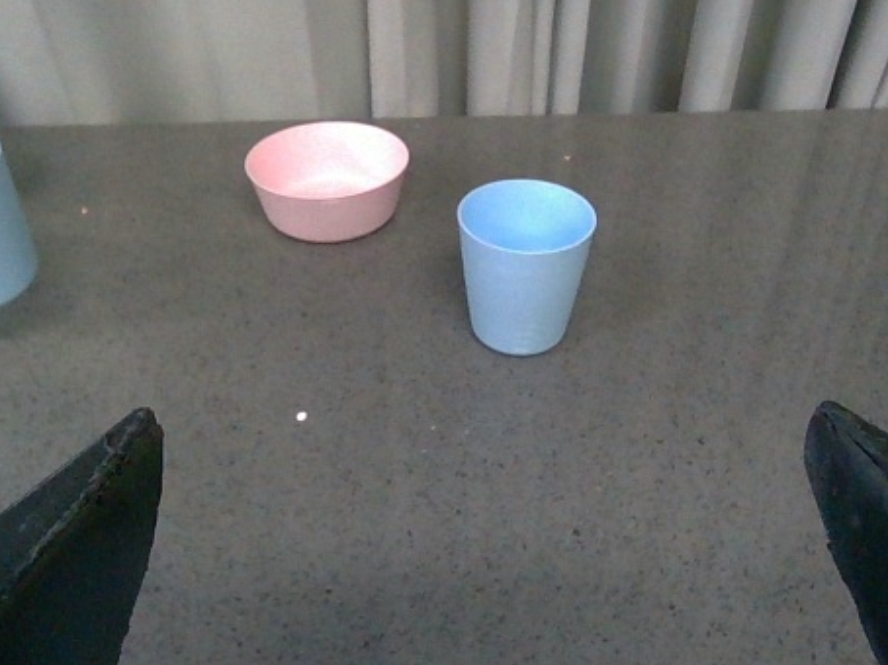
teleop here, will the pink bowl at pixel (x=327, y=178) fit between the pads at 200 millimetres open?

Yes.

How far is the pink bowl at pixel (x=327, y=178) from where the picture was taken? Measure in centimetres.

It's about 63.0 centimetres away.

